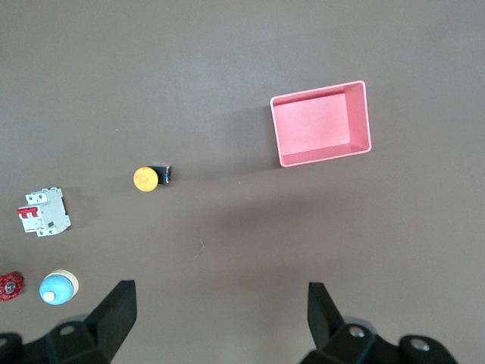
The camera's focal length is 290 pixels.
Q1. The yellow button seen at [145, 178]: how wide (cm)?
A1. 3.8 cm

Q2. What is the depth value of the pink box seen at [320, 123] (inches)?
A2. 20.2 in

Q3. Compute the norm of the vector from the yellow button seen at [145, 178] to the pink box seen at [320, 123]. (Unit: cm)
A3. 30.8 cm

